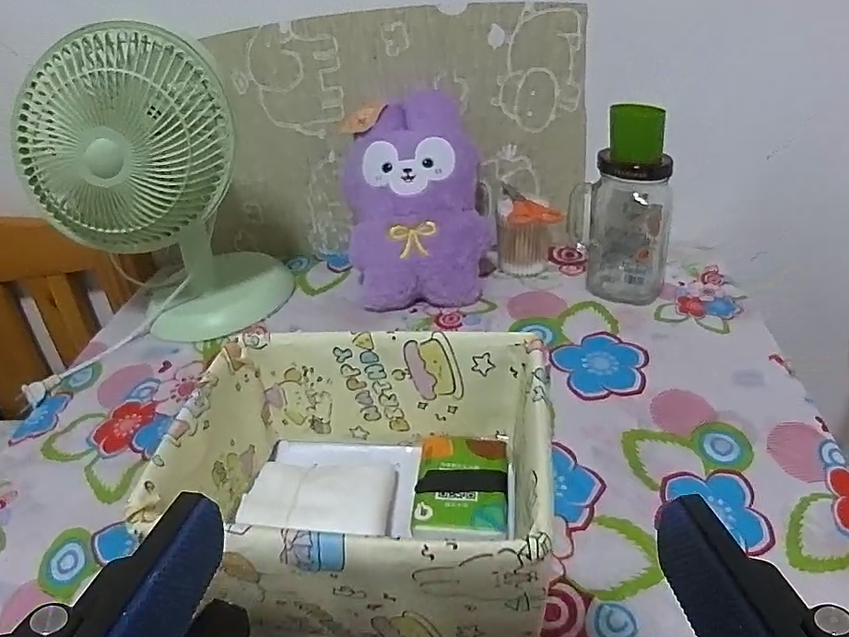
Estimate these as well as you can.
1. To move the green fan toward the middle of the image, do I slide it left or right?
right
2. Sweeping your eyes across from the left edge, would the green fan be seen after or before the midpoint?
before
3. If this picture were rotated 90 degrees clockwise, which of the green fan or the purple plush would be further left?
the purple plush
